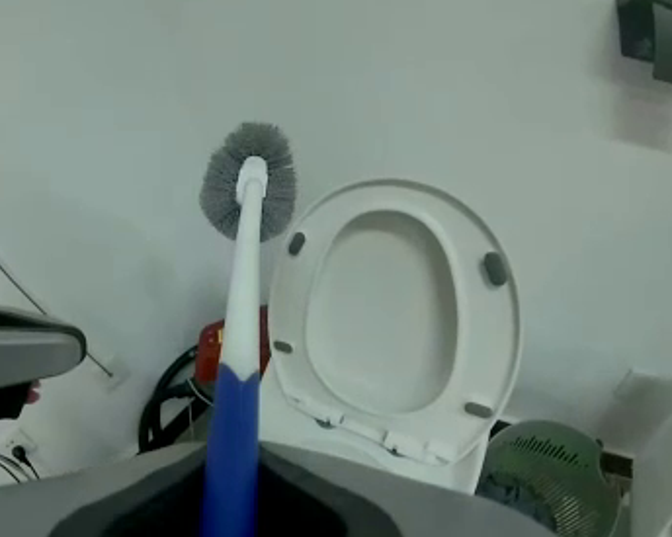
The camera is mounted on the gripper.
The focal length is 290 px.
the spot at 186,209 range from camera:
0.835 metres
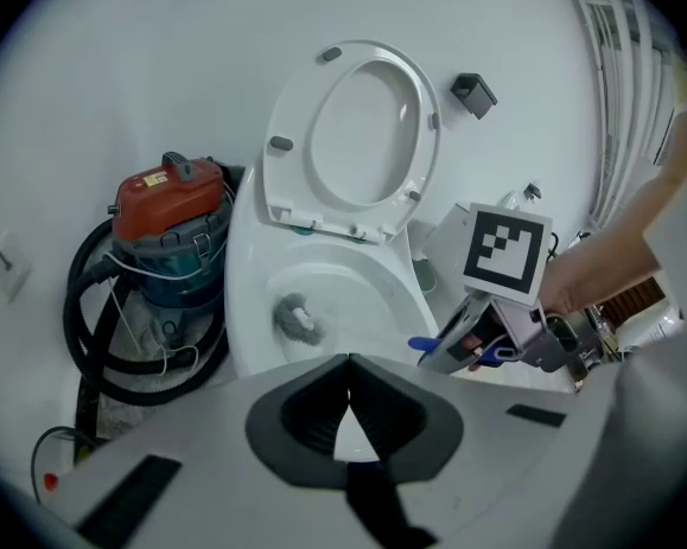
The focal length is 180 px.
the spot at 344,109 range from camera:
0.263 metres
